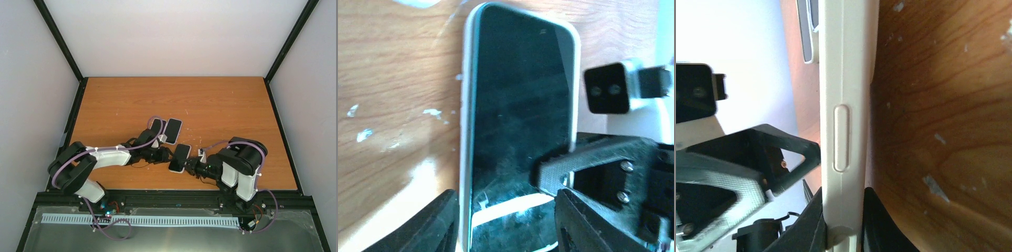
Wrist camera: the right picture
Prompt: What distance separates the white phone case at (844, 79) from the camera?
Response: 5.4 centimeters.

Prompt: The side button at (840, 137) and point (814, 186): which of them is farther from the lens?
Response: Point (814, 186).

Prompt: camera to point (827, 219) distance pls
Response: 6.6 centimeters.

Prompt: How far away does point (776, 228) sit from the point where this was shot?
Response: 40.7 centimeters.

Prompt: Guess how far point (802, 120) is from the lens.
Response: 46.4 centimeters.

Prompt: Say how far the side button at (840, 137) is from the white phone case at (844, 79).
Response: 1.6 centimeters.

